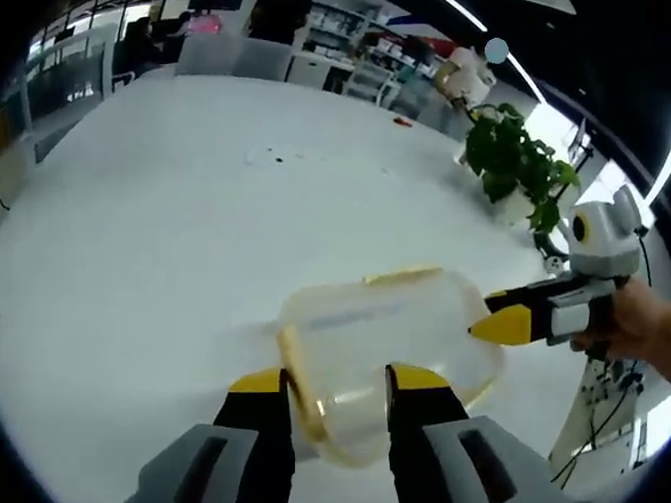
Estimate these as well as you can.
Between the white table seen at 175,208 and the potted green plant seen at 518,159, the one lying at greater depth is the potted green plant.
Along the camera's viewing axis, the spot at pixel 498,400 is 21 cm out.
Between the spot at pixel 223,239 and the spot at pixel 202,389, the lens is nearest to the spot at pixel 202,389.
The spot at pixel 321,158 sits 40 cm from the camera.
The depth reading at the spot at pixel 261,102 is 52 cm.
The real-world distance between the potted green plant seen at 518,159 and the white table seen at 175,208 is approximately 66 cm.
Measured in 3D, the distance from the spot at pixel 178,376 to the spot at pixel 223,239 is 14 cm.
